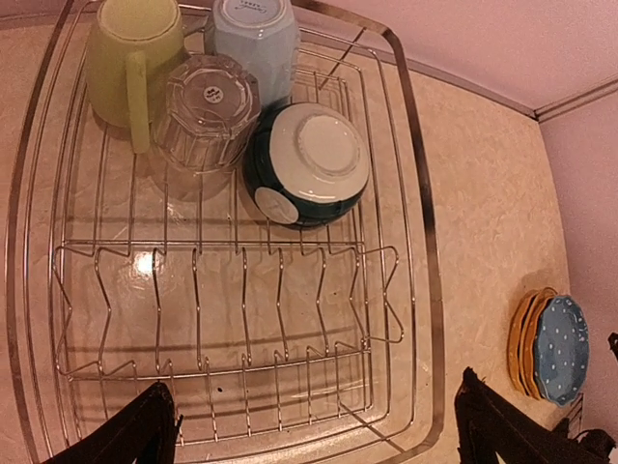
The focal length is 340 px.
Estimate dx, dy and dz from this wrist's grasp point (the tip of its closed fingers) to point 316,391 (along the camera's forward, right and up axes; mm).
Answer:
(226, 5, -110)

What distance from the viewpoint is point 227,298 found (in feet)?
0.983

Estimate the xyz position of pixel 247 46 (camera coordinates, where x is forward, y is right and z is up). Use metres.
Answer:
(0.209, -0.043, 0.127)

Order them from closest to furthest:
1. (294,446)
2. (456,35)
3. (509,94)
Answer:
(294,446), (456,35), (509,94)

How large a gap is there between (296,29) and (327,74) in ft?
0.591

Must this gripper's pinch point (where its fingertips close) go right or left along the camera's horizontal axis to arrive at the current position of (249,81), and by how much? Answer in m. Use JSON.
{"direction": "left", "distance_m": 0.043}

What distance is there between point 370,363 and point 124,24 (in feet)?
1.253

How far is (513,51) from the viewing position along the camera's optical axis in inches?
17.97

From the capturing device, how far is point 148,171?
0.286 metres

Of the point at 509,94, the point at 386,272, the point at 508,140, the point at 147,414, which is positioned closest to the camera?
the point at 147,414

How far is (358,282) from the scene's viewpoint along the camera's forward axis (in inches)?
14.31

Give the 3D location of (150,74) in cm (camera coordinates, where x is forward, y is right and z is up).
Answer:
(19.6, -10.7, 10.6)

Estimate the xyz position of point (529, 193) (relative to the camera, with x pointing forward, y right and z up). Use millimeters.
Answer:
(577, 435, 77)

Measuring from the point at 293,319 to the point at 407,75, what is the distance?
0.859 ft

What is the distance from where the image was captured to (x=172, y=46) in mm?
194

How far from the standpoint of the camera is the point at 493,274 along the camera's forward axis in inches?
18.82

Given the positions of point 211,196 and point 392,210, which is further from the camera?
point 392,210

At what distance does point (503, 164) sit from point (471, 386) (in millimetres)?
579

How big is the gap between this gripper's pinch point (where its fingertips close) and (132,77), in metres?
0.211

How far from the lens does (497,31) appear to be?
15.91 inches

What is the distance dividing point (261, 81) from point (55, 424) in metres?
0.340

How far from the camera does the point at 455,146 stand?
19.04 inches

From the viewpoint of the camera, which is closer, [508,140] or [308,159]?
[308,159]

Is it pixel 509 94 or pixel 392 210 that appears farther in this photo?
pixel 509 94

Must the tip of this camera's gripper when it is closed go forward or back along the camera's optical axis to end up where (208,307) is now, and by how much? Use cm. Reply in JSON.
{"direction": "forward", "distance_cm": 19.6}

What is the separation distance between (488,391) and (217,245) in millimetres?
264

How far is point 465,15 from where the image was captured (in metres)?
0.373
